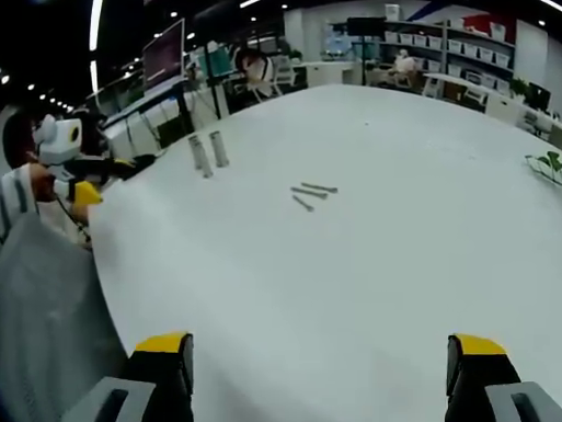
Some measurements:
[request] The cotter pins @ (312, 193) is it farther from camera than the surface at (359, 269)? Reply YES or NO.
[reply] YES
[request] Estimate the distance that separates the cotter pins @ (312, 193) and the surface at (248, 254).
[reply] approximately 12.0 cm
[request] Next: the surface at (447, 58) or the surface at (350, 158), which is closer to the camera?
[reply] the surface at (350, 158)
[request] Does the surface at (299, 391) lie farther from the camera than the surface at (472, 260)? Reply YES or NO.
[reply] NO
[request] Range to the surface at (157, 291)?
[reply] approximately 21.6 cm
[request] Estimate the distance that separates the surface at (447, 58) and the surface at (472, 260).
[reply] approximately 510.9 cm
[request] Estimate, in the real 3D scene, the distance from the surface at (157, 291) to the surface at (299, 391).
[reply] approximately 17.7 cm
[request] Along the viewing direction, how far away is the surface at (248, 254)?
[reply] approximately 23.4 cm
